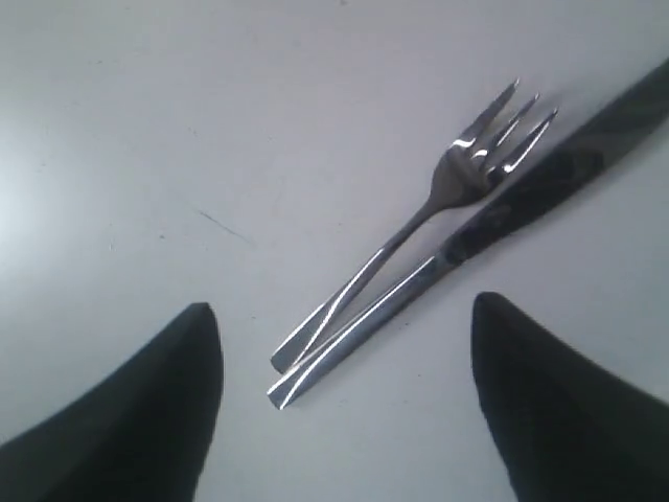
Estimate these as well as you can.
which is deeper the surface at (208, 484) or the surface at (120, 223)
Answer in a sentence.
Looking at the surface at (208, 484) and the surface at (120, 223), the one further back is the surface at (120, 223).
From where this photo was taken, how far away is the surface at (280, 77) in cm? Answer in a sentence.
Judging by eye, the surface at (280, 77) is 25.7 centimeters from the camera.
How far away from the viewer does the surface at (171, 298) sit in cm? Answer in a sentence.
In camera coordinates, the surface at (171, 298) has a depth of 28.0 centimeters.
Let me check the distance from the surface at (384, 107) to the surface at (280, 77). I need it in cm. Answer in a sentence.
The 3D distance between the surface at (384, 107) and the surface at (280, 77) comes to 5.8 centimeters.
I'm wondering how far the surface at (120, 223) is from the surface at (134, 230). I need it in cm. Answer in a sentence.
As the crow flies, the surface at (134, 230) to the surface at (120, 223) is 1.2 centimeters.
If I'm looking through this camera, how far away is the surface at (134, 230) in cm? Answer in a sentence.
The distance between the camera and the surface at (134, 230) comes out to 29.5 centimeters.
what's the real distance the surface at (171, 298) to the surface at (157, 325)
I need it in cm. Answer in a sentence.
The distance separating the surface at (171, 298) and the surface at (157, 325) is roughly 1.8 centimeters.
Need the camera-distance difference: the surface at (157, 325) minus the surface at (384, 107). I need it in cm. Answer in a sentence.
Relative to the surface at (384, 107), the surface at (157, 325) is further back by 5.0 centimeters.
